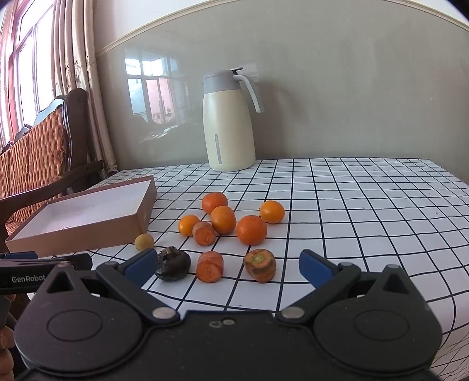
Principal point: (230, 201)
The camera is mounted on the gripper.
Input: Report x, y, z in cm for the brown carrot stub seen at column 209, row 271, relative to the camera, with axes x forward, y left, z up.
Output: (21.6, 2.1, -7.4)
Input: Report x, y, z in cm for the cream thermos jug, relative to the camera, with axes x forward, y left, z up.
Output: (52.2, 0.6, 20.3)
